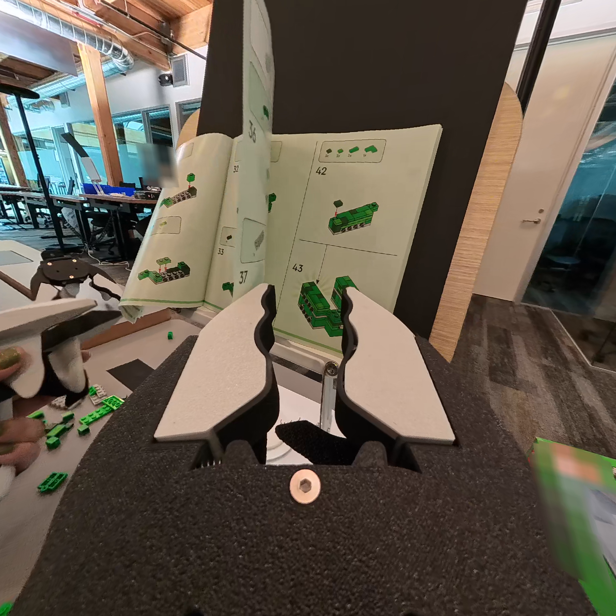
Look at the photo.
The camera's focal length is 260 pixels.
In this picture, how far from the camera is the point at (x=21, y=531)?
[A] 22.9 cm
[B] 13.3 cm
A
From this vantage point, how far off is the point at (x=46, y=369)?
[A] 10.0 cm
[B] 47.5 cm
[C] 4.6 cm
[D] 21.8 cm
D
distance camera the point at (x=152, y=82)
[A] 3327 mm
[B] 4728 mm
B
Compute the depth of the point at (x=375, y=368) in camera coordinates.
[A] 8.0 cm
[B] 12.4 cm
A
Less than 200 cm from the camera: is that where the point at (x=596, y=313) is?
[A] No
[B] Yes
A
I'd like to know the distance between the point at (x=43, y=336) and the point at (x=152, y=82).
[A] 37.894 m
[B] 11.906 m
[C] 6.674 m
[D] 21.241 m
C
